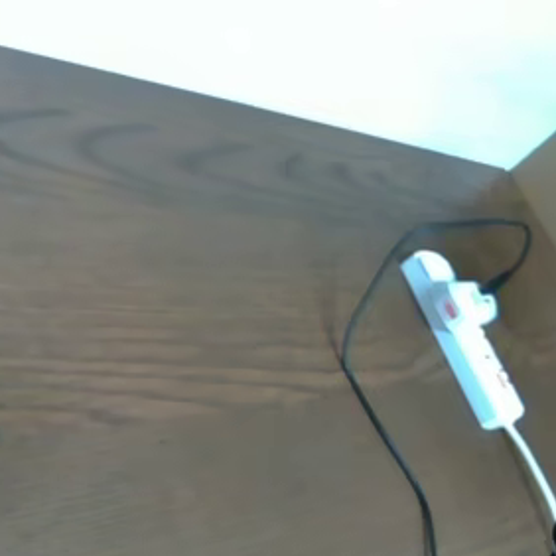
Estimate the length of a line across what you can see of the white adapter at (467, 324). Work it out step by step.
Actual size: about 20.2 cm
Opposite edges: (432, 253), (516, 421)
Apparent size = sqrt((516 - 432)^2 + (421 - 253)^2) = 188 px
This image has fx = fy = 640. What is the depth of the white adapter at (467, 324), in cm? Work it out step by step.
Depth = focal length * actual size / apparent size = 640 * 20.2 / 188 = 68.8 cm
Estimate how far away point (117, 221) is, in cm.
51.7
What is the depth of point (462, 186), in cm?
95.5
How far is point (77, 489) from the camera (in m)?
0.389
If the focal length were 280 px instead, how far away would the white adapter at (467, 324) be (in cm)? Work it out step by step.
Depth = focal length * actual size / apparent size = 280 * 20.2 / 188 = 30.1 cm
